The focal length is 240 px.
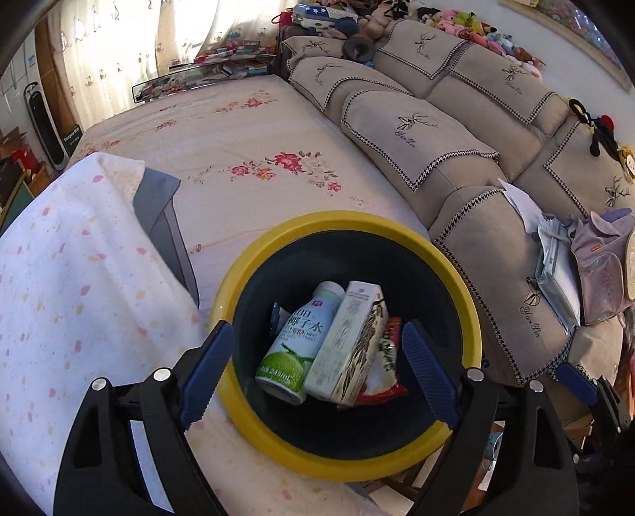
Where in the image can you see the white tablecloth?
[60, 278]

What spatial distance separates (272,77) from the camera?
165.8 cm

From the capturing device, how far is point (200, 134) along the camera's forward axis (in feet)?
3.621

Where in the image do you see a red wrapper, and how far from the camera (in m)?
(387, 357), 0.240 m

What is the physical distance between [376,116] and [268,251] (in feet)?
3.264

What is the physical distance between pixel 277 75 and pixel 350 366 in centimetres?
233.0

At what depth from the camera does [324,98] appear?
1176 millimetres

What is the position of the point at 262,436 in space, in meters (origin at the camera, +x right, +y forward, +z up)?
(-0.036, 0.131, -0.118)

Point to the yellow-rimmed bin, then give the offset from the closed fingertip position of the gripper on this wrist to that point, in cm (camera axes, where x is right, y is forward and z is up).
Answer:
(457, 280), offset (14.2, 8.4, 1.5)

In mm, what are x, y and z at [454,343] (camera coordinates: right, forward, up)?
(141, 208, -83)

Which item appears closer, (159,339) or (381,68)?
(159,339)

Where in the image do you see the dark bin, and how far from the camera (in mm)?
(349, 222), 236 mm

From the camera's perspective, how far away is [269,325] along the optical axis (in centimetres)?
27.7

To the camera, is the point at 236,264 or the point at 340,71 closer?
the point at 236,264

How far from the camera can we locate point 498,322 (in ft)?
2.006

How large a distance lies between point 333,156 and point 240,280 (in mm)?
1039

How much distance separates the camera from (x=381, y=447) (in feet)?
0.509

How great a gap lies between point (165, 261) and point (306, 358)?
0.268 meters

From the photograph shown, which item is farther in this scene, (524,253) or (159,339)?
(524,253)

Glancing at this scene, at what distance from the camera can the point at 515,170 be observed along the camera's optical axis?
0.846 metres

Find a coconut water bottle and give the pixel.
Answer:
(298, 341)

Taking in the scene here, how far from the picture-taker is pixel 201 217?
80.6 centimetres

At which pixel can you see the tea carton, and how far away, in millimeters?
(349, 345), 215 millimeters
